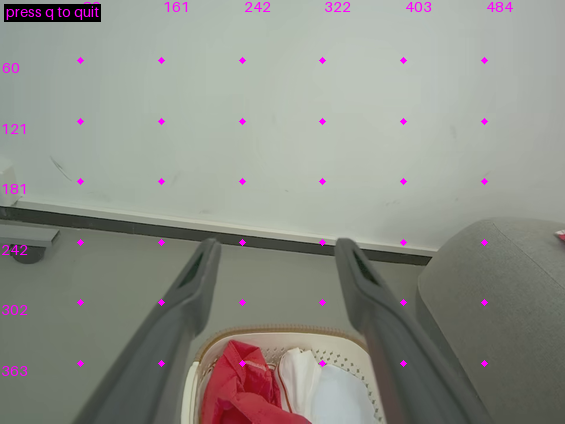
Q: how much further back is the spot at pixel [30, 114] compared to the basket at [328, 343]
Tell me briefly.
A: About 9.0 centimeters further away.
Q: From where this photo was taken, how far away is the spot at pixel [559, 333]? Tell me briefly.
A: That's 40.4 centimeters.
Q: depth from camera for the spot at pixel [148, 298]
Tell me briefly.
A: About 61.6 centimeters.
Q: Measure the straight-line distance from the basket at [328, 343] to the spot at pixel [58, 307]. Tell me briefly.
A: Close to 54.0 centimeters.
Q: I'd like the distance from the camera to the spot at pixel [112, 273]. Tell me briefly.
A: Looks like 64.6 centimeters.
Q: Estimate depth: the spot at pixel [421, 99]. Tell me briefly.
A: Estimated at 66.2 centimeters.
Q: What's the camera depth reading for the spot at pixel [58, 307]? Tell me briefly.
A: The depth is 54.4 centimeters.
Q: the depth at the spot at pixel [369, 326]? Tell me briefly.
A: Somewhere near 7.8 centimeters.
